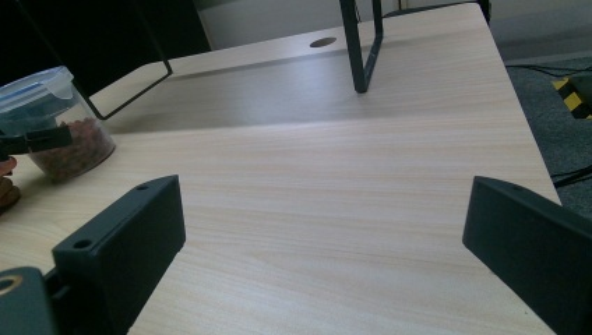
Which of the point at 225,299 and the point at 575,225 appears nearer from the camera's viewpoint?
the point at 575,225

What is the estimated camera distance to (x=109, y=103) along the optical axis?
71.9 centimetres

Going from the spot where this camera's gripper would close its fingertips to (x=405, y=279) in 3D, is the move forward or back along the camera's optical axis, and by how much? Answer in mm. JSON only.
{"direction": "forward", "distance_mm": 85}

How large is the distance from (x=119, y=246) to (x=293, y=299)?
6.46 inches

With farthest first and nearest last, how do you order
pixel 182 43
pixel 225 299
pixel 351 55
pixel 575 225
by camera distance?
1. pixel 182 43
2. pixel 351 55
3. pixel 225 299
4. pixel 575 225

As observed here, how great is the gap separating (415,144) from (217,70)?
1.789 feet

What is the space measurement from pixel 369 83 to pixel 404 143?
0.527 ft

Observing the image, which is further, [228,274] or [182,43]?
[182,43]

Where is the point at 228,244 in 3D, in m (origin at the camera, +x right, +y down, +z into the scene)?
(-0.058, 0.067, 0.262)

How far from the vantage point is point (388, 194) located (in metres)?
0.262

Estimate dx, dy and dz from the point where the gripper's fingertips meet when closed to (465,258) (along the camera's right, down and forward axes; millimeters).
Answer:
(103, 54, 85)

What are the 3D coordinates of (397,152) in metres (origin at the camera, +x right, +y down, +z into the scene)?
(0.102, -0.014, 0.303)

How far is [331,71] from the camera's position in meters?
0.517

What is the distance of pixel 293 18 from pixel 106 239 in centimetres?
262.1

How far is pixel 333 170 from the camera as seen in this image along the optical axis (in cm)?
30.7

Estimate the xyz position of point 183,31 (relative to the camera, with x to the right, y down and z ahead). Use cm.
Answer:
(-93.6, -113.7, 252.6)

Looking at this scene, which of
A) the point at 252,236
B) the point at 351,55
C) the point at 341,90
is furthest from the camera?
the point at 341,90

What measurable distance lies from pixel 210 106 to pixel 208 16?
251.2 cm

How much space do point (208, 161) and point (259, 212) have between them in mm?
135

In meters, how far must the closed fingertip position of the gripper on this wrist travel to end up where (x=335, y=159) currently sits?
0.211

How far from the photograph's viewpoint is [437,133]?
311 millimetres

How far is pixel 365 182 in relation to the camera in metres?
0.281

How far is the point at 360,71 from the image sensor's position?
0.395 metres

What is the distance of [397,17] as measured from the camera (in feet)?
2.235

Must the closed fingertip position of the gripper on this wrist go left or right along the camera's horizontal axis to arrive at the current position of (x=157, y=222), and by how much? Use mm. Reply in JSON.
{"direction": "left", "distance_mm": 46}

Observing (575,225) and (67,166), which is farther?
(67,166)

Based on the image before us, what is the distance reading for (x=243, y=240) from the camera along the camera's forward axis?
0.858 feet
